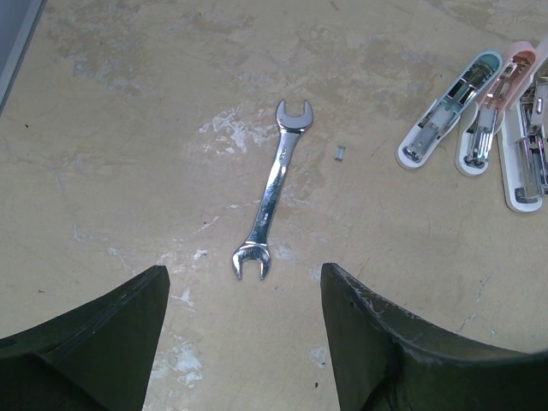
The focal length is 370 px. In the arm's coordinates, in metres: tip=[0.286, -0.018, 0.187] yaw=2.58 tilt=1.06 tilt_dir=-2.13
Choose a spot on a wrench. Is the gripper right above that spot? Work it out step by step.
Wrench: pixel (252, 250)
Where the gripper would land: (251, 283)
Gap right in the picture ≈ 0.001 m
Gap up in the picture ≈ 0.028 m
Picture right, in the arm's axes = (cos(yaw), sin(yaw)) = (cos(2.58), sin(2.58)) = (-0.846, 0.533)
Picture up, in the arm's axes = (-sin(yaw), cos(yaw)) = (-0.533, -0.846)
Move = gap right × picture right + gap up × picture up = 0.001 × (-0.846, 0.533) + 0.028 × (-0.533, -0.846) = (-0.016, -0.023) m
New position = tip + move = (0.286, -0.018) + (-0.016, -0.023) = (0.270, -0.041) m
Length of the move = √((-0.016)² + (-0.023)²) = 0.028 m
Lined up (within 0.02 m)? 0.028 ≥ 0.02, so no
